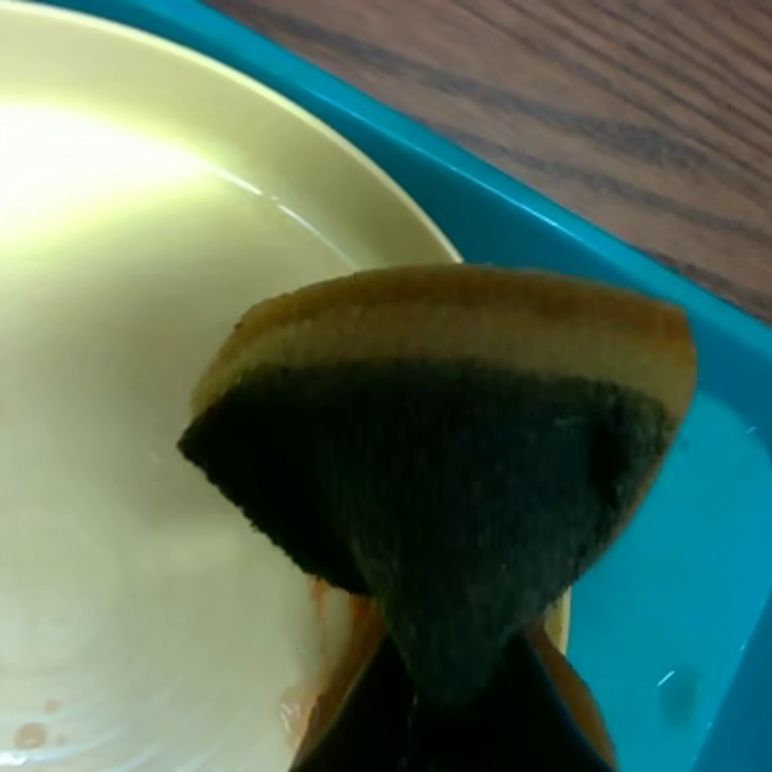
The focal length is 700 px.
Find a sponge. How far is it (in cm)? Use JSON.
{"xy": [447, 464], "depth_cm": 6.9}
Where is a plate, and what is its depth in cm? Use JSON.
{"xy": [7, 429], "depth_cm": 11.7}
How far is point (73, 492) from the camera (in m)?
0.120
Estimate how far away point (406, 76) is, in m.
0.135
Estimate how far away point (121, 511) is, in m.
0.122
